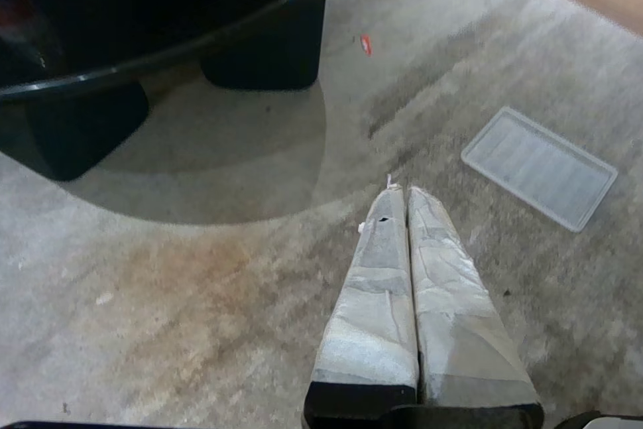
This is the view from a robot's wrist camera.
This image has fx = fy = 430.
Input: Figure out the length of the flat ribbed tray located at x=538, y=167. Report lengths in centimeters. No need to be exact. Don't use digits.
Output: twenty-eight centimetres
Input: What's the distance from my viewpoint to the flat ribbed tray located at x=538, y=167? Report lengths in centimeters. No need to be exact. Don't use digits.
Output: eighty-seven centimetres
